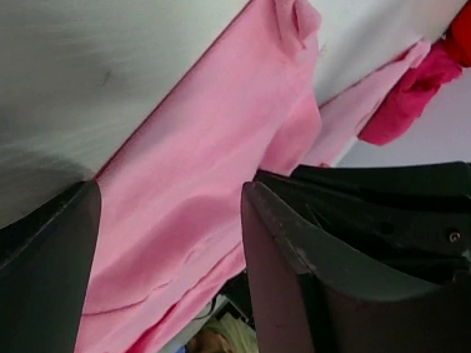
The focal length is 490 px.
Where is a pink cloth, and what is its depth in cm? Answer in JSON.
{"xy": [422, 80], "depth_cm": 68.0}
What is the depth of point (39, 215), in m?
0.109
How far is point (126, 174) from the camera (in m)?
0.158
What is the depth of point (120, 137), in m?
0.139
